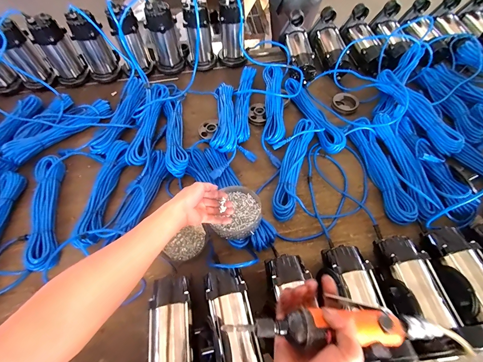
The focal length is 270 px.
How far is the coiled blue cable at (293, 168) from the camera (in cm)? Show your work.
Endpoints: (305, 119), (279, 221)
Real span ~ 31.3 cm
Apparent span = sqrt((305 - 279)**2 + (221 - 119)**2) = 105 px
Depth = focal length * real span / apparent span = 270 * 31.3 / 105 = 80.5 cm
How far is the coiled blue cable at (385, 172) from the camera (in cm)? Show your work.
Endpoints: (352, 128), (409, 223)
Real span ~ 32.8 cm
Apparent span = sqrt((409 - 352)**2 + (223 - 128)**2) = 111 px
Depth = focal length * real span / apparent span = 270 * 32.8 / 111 = 79.8 cm
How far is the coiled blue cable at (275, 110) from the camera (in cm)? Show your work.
Endpoints: (272, 66), (274, 144)
Real span ~ 27.0 cm
Apparent span = sqrt((274 - 272)**2 + (144 - 66)**2) = 78 px
Depth = focal length * real span / apparent span = 270 * 27.0 / 78 = 93.5 cm
